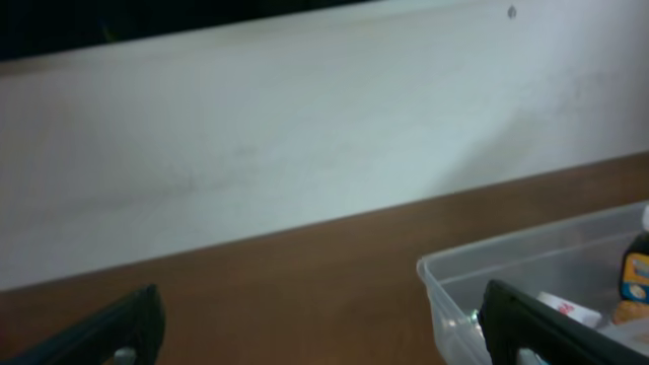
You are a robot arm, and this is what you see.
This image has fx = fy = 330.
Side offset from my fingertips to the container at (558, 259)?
Right: 257 mm
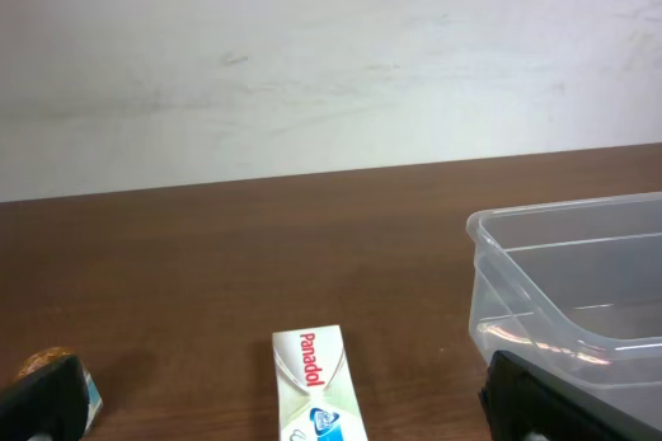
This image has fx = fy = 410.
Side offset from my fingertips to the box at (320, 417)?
Right: 19 mm
